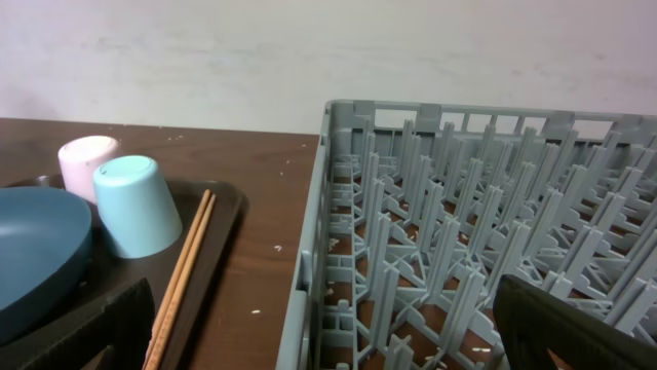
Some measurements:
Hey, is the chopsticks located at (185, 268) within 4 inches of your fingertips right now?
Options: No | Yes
No
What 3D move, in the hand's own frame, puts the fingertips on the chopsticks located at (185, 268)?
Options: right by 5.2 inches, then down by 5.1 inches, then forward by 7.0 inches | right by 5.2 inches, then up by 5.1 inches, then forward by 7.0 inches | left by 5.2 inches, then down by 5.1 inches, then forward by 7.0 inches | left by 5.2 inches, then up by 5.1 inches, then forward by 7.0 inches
left by 5.2 inches, then down by 5.1 inches, then forward by 7.0 inches
